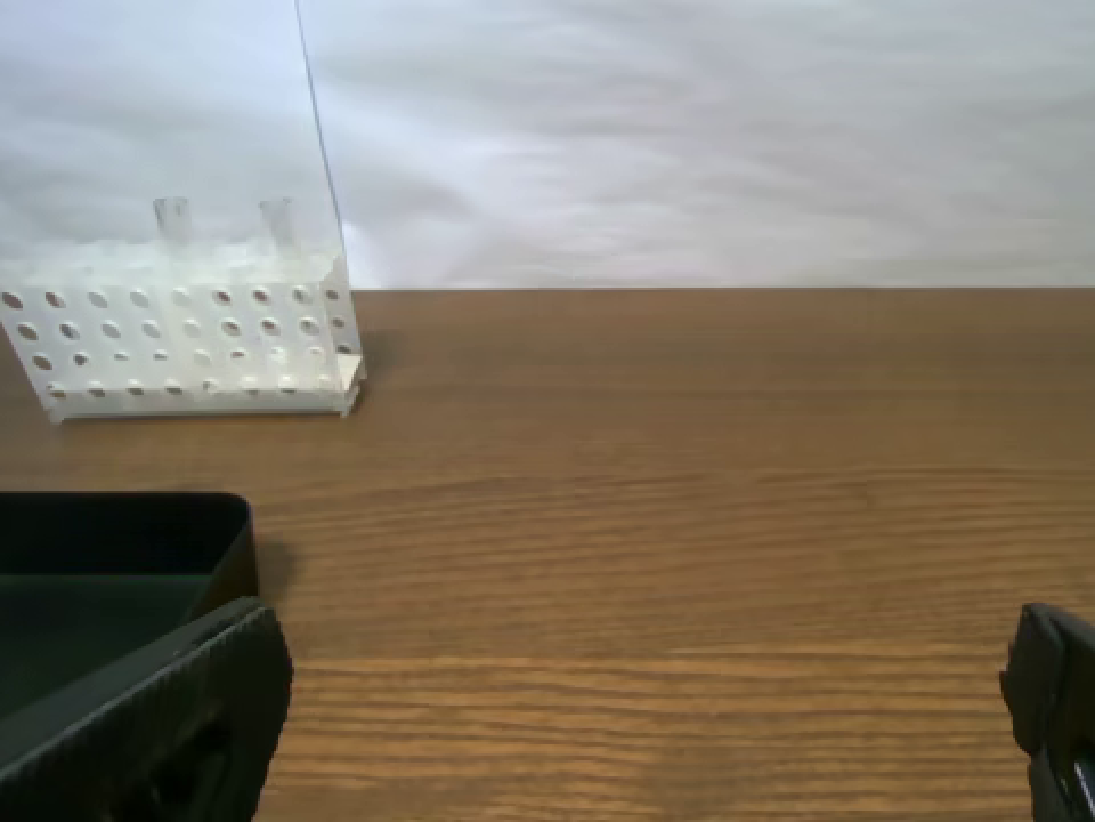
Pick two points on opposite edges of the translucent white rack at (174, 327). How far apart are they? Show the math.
True size ≈ 12.7 cm
Edge pixels: (172, 199), (177, 414)
Size in the image = √((177 − 172)² + (414 − 199)²) = 215 px
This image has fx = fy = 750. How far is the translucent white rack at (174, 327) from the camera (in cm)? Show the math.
Depth = focal length × true size / size in the image = 750 × 12.7 / 215 = 44.3 cm
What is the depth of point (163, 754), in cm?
7.2
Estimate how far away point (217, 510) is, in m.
0.32
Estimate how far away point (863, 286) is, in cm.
64.7
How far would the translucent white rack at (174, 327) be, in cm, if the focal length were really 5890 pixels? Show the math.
Depth = focal length × true size / size in the image = 5890 × 12.7 / 215 = 347.9 cm
